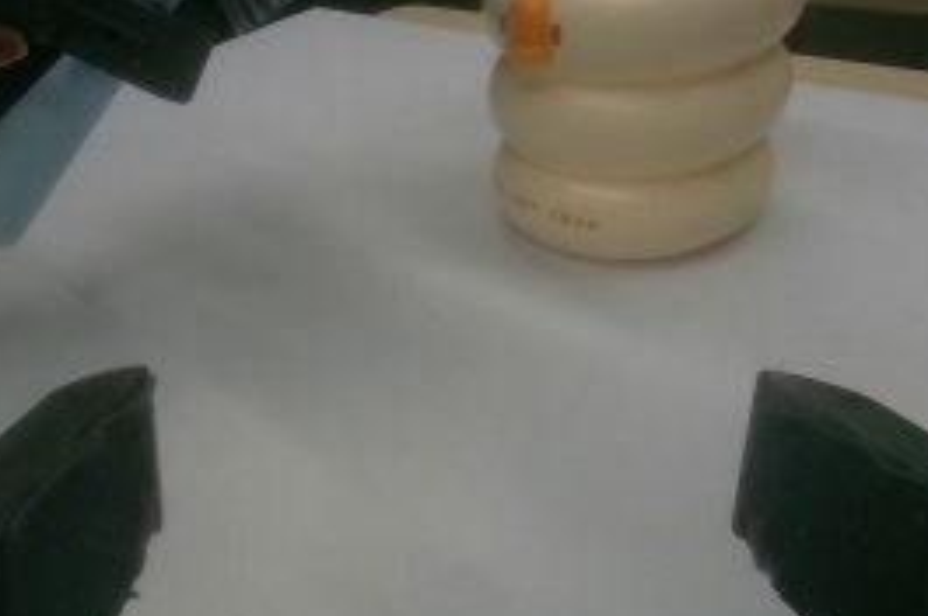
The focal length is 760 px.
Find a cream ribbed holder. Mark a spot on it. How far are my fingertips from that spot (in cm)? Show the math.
Where the fingertips would meet: at (437, 400), depth ≈ 11.2 cm
Cream ribbed holder: at (639, 22), depth ≈ 22.3 cm
Ahead = object depth - fingertip depth = 22.3 - 11.2 = 11.1 cm
Right of the fingertips ≈ 6.8 cm
Down from the fingertips ≈ -10.5 cm
Total distance = √(ahead² + right² + down²) = √(11.1² + 6.8² + (-10.5)²) = 16.7 cm
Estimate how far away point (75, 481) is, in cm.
7.3
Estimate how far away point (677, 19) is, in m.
0.222
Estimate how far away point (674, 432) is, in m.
0.214
